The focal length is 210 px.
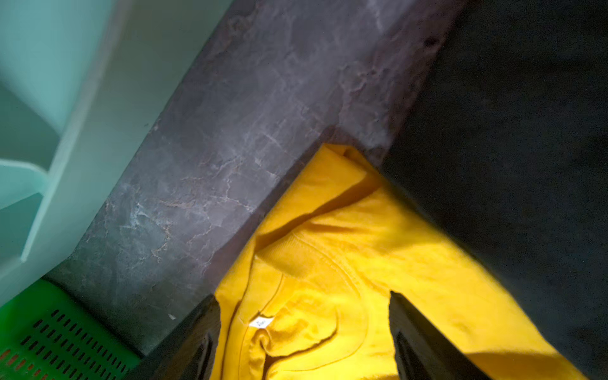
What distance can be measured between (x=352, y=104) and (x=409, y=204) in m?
0.046

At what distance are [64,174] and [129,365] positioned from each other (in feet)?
0.905

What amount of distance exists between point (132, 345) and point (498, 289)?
0.369 meters

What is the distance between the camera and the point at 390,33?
0.078 metres

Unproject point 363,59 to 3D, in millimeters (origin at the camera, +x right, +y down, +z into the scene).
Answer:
(24, -46, 83)

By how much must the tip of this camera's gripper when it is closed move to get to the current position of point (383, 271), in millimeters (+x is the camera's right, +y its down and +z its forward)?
(42, -10, 14)

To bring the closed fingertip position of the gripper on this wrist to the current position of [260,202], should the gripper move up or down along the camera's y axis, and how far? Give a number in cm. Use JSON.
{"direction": "up", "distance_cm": 4.2}

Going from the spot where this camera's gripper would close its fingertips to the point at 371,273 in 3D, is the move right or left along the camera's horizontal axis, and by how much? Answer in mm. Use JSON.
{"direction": "right", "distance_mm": 37}

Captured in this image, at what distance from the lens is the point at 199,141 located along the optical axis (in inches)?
4.47

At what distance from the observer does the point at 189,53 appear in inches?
3.47

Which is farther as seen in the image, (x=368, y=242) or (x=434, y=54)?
(x=368, y=242)

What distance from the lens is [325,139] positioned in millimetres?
100

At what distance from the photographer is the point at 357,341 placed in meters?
0.145

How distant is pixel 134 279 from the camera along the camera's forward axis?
0.191 metres

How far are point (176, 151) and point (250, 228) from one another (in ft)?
0.195

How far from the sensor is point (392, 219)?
0.315 feet

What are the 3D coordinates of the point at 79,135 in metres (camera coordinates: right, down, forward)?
(-0.078, -0.017, 0.075)

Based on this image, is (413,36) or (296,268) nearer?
(413,36)

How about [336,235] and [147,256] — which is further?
[147,256]

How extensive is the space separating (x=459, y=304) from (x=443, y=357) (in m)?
0.062

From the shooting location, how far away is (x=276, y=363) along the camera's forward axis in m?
0.172

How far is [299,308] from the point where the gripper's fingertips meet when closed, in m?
0.051

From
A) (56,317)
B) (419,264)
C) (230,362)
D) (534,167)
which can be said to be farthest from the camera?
(56,317)

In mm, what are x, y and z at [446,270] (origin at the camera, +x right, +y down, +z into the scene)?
(70, 37, 101)

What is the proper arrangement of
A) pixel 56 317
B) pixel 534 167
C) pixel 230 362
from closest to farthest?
pixel 534 167 → pixel 230 362 → pixel 56 317

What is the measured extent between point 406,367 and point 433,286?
4.2cm

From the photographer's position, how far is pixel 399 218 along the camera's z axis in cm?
9.5
